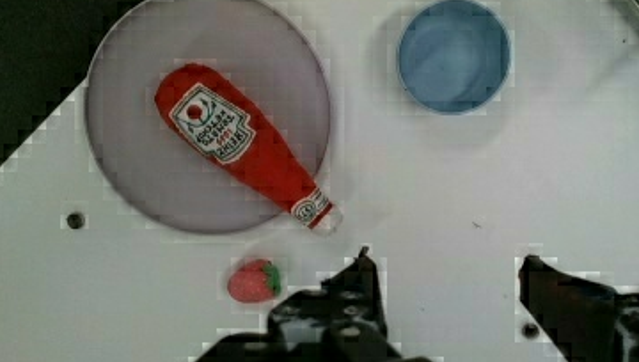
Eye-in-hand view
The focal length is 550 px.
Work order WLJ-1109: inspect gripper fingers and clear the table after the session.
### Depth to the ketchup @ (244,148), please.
around 510 millimetres

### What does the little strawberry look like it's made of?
Probably plastic or foam

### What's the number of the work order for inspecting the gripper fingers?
WLJ-1109

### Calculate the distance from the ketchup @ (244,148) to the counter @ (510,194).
around 282 millimetres

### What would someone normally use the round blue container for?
Holding food or drink

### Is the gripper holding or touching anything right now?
No, the gripper is open and isn't holding anything.

